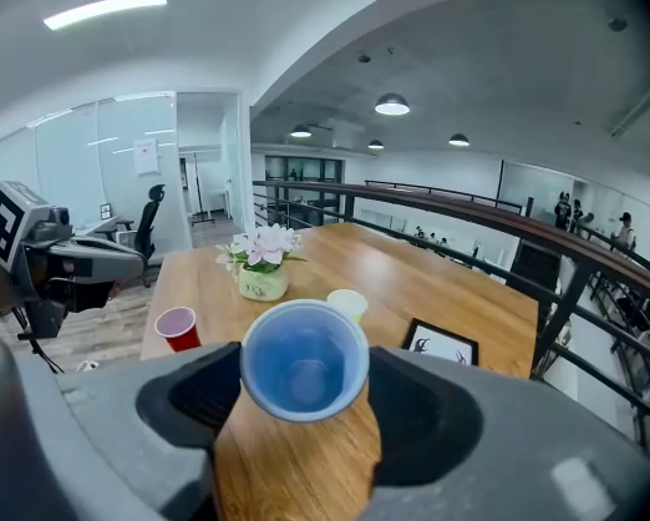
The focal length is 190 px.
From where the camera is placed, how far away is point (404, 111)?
2.335 meters

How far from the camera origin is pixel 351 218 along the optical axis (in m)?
1.312

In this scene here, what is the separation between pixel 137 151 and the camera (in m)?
1.547

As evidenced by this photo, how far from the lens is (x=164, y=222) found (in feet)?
6.988

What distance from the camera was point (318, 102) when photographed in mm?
4094

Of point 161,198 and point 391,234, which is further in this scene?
point 161,198

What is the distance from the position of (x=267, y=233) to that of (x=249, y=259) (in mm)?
71

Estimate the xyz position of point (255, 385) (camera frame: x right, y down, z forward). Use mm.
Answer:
(-35, 68, 86)

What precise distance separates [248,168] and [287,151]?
3.289 metres

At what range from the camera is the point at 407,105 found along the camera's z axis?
2.195 metres

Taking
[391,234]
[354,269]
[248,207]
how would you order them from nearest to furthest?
[354,269], [391,234], [248,207]

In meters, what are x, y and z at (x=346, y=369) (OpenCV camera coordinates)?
(0.014, 0.062, 0.100)

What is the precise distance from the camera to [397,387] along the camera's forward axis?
0.223 feet

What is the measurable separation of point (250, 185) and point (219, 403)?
10.183 ft

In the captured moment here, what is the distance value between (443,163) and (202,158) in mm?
6507

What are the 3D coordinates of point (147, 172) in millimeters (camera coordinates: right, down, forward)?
(-2383, -1198, 1742)

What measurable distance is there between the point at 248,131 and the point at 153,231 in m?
2.072

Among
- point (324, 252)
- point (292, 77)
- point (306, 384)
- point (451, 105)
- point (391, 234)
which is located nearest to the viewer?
point (306, 384)

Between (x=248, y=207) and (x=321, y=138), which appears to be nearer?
(x=248, y=207)

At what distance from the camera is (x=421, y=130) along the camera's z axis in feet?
15.045

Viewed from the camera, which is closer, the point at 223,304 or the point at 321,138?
the point at 223,304

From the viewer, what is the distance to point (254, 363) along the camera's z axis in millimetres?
94

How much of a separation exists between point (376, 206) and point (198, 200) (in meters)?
5.863
